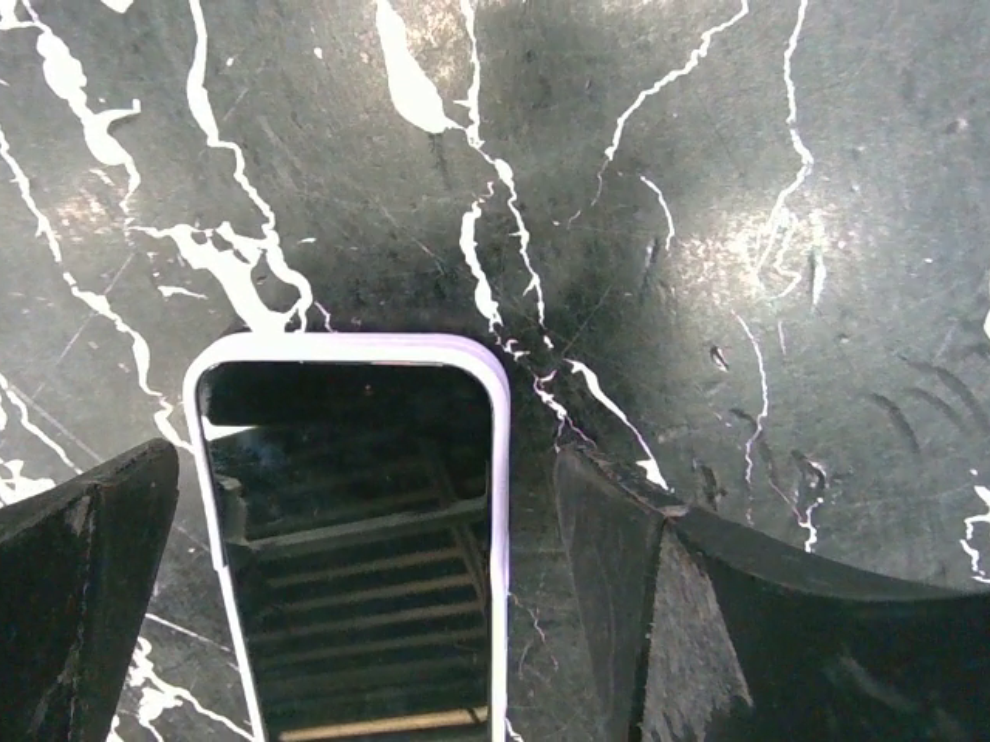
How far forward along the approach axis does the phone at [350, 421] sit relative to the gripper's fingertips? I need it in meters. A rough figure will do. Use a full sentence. The phone at [350, 421] lies ahead of the gripper tips, along the gripper axis, by 0.01 meters.
